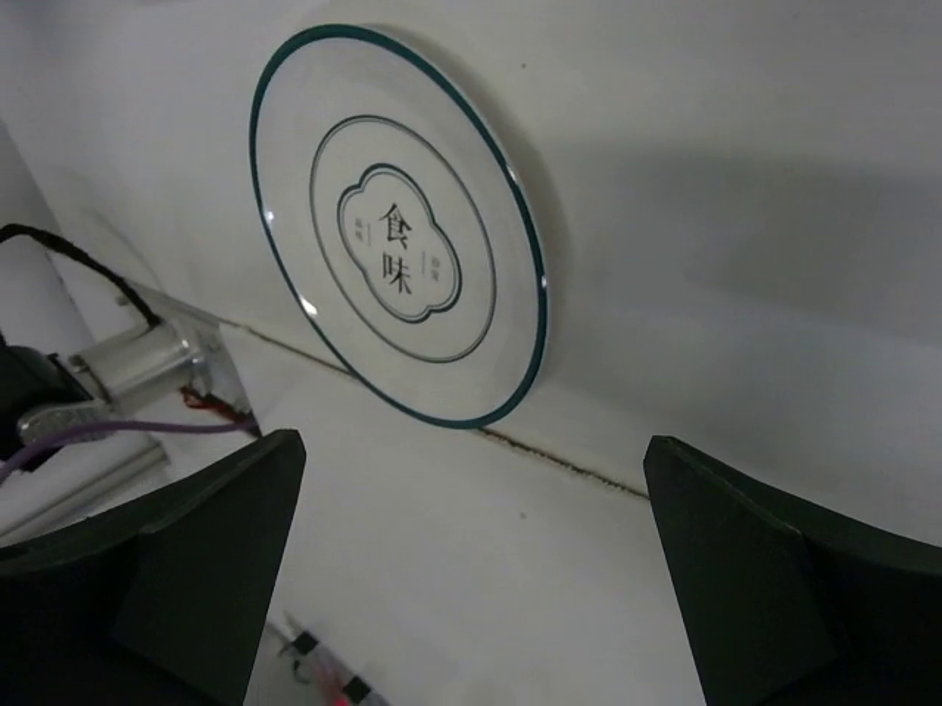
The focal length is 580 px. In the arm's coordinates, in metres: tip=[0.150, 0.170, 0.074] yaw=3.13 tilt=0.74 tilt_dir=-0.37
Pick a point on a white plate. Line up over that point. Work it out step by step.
White plate: pixel (393, 209)
Spot straight below the gripper: (633, 313)
Gap right in the image ≈ -0.115 m
Gap up in the image ≈ 0.011 m
Image right, in the arm's axes = (cos(yaw), sin(yaw)) = (cos(3.13), sin(3.13)) = (-1.000, 0.012)
Image up, in the arm's axes = (-sin(yaw), cos(yaw)) = (-0.012, -1.000)
Move = gap right × image right + gap up × image up = -0.115 × (-1.000, 0.012) + 0.011 × (-0.012, -1.000) = (0.115, -0.012) m
Target = tip + move = (0.150, 0.170) + (0.115, -0.012) = (0.265, 0.158) m
Distance to move = √(0.115² + (-0.012)²) = 0.116 m
Lined up before moving (within 0.02 m)? 0.116 ≥ 0.02, so no
